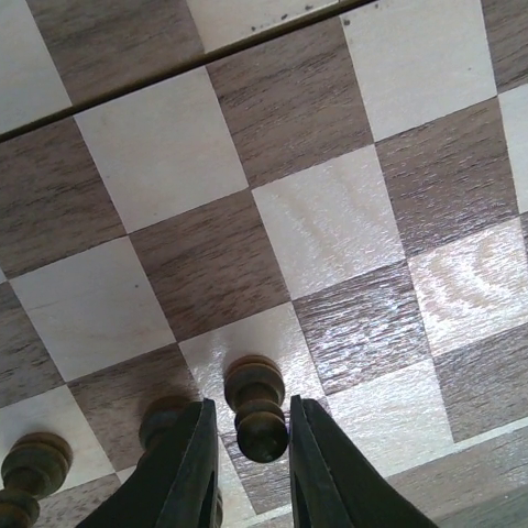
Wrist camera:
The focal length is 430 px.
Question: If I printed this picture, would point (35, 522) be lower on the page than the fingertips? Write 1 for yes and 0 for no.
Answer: 1

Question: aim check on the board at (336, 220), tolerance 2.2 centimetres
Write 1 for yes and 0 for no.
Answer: 0

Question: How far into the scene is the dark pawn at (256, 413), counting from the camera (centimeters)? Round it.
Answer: 9

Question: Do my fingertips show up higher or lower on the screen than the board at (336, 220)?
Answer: lower

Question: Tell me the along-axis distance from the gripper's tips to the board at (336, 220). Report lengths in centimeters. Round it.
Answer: 3

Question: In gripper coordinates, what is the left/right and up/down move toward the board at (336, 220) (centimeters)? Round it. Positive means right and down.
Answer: [2, -4]

